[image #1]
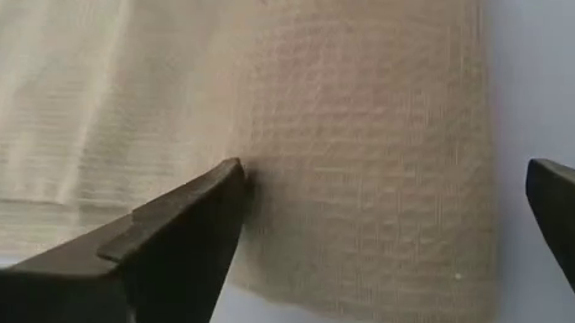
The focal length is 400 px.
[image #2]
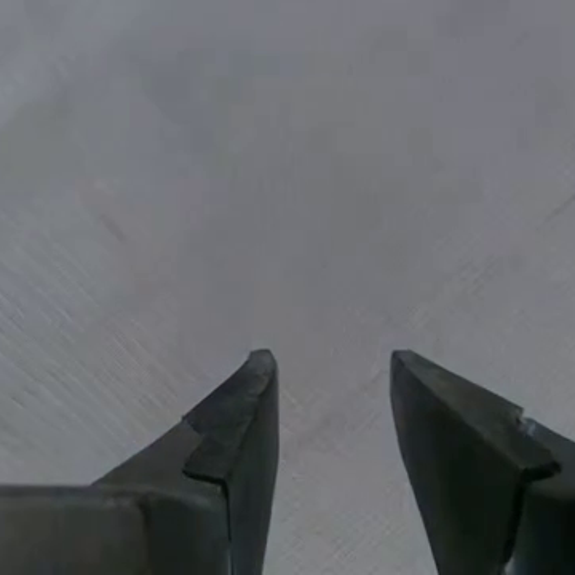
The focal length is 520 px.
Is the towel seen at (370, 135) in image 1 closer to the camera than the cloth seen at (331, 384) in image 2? yes
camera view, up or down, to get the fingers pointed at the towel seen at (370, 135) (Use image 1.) up
